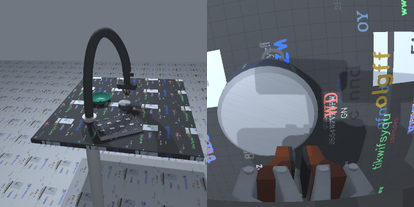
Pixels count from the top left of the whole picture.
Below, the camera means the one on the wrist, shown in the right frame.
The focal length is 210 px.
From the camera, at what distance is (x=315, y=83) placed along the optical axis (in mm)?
198

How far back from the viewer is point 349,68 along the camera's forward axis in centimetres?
19.8

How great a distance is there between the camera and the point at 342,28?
0.592 ft

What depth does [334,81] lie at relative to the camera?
0.201 meters

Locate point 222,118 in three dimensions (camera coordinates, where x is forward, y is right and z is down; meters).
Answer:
(0.157, -0.071, 0.012)

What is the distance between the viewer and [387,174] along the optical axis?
27.6 centimetres

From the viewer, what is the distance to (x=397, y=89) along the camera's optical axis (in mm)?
219

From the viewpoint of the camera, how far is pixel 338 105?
0.213m

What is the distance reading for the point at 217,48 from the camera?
166 millimetres

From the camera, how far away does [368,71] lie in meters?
0.203
